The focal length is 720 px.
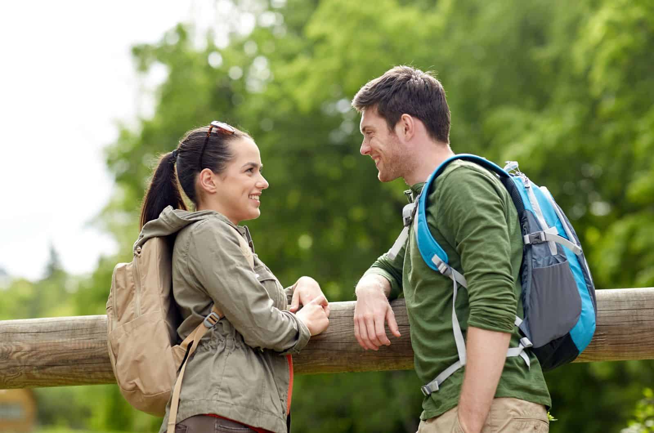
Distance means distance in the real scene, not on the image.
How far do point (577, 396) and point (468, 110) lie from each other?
6.39 meters

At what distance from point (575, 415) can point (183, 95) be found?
36.0ft

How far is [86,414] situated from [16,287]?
21.3 m

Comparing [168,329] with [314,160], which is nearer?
[168,329]

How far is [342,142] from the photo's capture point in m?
15.9

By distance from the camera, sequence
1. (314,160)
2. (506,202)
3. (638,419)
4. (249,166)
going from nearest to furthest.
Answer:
1. (506,202)
2. (249,166)
3. (638,419)
4. (314,160)

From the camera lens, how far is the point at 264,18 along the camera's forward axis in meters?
18.8

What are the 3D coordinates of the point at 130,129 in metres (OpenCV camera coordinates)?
(-5.00, -2.21, 18.36)

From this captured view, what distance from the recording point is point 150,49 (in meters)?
17.7

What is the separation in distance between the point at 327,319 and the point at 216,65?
15.5 meters

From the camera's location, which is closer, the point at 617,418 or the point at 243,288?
the point at 243,288

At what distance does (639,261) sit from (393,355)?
372 inches

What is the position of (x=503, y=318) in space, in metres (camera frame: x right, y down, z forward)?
(0.52, 0.30, 2.11)

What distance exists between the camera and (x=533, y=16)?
13727 mm

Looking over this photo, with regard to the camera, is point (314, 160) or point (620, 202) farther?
point (314, 160)

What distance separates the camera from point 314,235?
53.8 feet

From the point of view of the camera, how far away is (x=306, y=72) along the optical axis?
585 inches

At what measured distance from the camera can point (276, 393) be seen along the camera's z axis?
8.04ft

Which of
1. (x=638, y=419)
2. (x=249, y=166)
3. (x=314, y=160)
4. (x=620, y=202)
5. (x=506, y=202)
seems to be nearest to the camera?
(x=506, y=202)

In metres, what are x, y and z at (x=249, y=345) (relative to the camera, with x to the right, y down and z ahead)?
(-0.26, 0.43, 2.43)

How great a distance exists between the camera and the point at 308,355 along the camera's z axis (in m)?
2.88

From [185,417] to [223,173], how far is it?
0.90 m

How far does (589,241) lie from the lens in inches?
535
